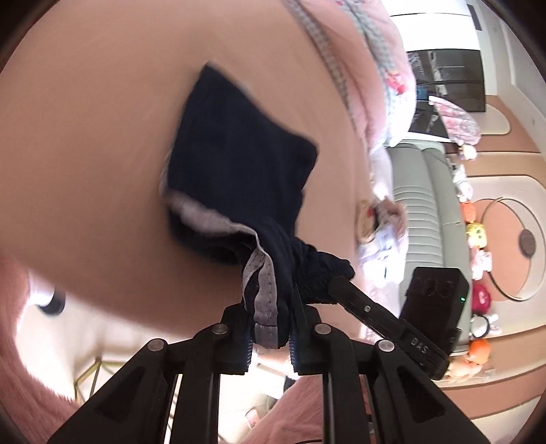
Pixel (432, 111) and pixel (158, 301): which is further from the camera? Answer in a sentence. Pixel (432, 111), it's more distant.
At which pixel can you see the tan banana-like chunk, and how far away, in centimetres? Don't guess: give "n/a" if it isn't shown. n/a
Which is closer to where the photo was taken from, pixel (421, 100) or the grey sofa? Answer in a sentence. Don't guess: give "n/a" if it isn't shown. The grey sofa is the nearer one.
